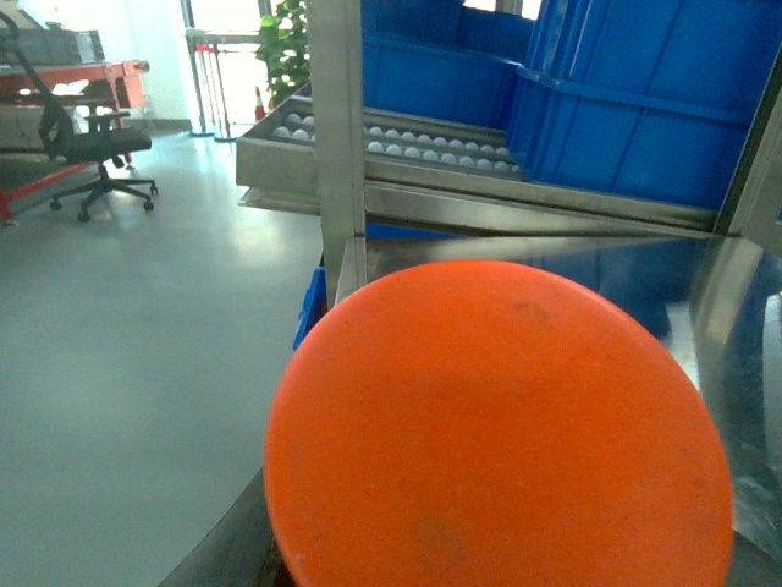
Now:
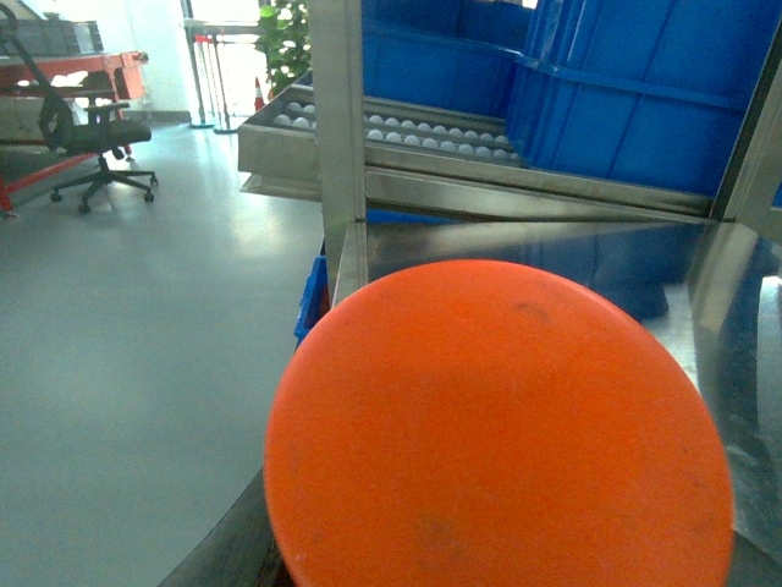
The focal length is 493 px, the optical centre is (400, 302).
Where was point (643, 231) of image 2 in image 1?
[646, 246]
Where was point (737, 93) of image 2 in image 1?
[741, 107]
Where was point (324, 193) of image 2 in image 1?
[323, 207]
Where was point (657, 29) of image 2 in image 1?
[660, 43]
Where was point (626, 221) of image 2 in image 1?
[629, 236]
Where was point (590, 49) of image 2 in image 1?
[592, 63]
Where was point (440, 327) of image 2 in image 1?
moved
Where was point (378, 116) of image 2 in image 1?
[378, 128]
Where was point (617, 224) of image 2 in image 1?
[620, 239]
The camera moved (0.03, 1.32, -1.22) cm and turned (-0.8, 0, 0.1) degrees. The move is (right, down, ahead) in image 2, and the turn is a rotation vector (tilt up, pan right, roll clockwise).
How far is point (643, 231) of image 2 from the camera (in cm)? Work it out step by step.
Match in image 1: (646, 246)
Lens distortion: small
With the camera's turn undone = (646, 246) rotated by (0.8, 0, -0.1) degrees = (646, 239)
Shift in y = 239 - 231 = 8 px, too small to triangulate
Depth by eye: about 73.1 cm
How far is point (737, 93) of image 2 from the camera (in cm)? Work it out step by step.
Match in image 1: (741, 107)
Lens distortion: small
With the camera's turn undone = (741, 107) rotated by (0.8, 0, -0.1) degrees = (743, 98)
Shift in x = 743 - 737 = 6 px, too small to triangulate
Depth by eye: about 74.7 cm
